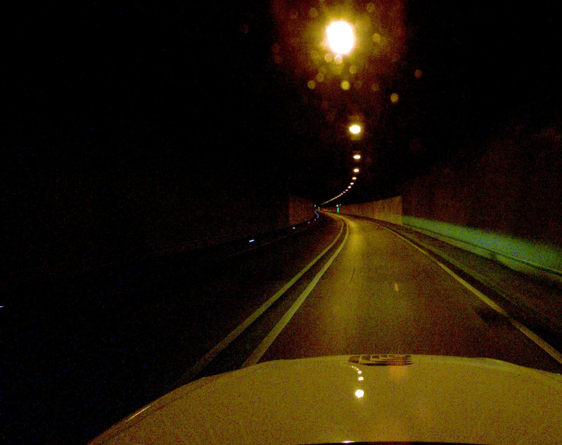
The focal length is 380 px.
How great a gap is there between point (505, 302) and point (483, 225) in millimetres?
5207

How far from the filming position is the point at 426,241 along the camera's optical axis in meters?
15.3

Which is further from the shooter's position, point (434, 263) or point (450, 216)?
point (450, 216)

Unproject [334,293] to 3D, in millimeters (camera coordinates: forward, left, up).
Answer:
(7091, -958, -1284)

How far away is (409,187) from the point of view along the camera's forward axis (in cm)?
2692

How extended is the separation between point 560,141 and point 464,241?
24.2 feet

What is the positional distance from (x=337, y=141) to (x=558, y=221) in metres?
13.6

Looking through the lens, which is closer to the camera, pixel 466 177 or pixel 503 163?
pixel 503 163

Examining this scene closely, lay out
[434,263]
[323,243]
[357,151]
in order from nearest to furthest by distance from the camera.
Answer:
[434,263] < [323,243] < [357,151]

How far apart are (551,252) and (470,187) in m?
5.97

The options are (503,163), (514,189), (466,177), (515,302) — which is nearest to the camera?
(515,302)

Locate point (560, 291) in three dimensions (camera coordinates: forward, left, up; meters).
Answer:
(5.46, -4.47, -1.13)

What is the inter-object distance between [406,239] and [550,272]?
40.4 feet

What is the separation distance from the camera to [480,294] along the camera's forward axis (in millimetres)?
6098

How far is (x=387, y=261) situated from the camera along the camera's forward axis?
10832 mm

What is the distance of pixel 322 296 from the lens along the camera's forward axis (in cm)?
685

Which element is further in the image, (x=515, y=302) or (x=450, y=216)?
(x=450, y=216)

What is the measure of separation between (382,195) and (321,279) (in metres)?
41.5

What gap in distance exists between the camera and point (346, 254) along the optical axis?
1313 cm

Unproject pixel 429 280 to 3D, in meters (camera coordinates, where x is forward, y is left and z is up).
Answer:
(7.65, -3.04, -1.22)

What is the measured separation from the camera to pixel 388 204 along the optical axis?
139 ft

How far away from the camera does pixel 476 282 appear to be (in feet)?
23.8

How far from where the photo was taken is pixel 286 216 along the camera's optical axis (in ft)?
103
